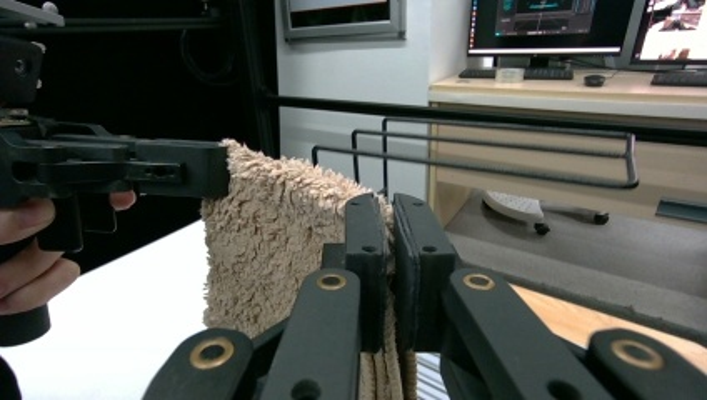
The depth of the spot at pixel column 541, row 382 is 0.05 metres.
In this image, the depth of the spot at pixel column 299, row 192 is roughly 0.15 metres.
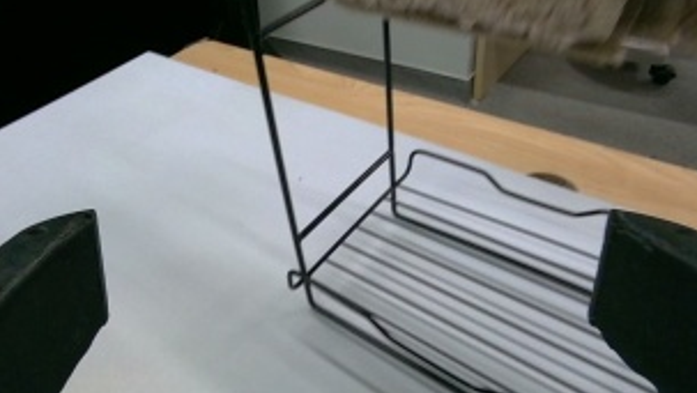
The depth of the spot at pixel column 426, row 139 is 0.50 metres.
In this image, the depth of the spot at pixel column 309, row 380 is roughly 0.30 metres.
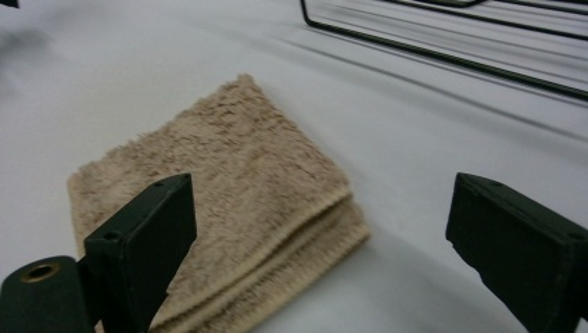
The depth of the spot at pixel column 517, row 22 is 0.20 metres.
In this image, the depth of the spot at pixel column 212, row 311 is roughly 0.13 metres.
